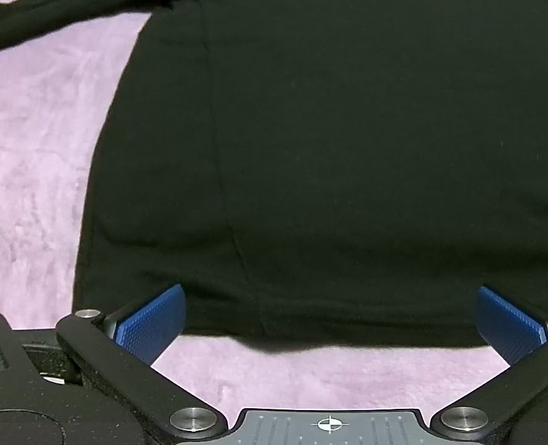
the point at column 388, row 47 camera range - 0.317 m
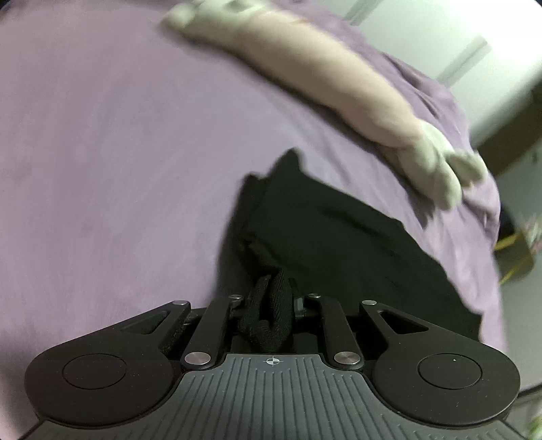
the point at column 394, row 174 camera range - 0.442 m
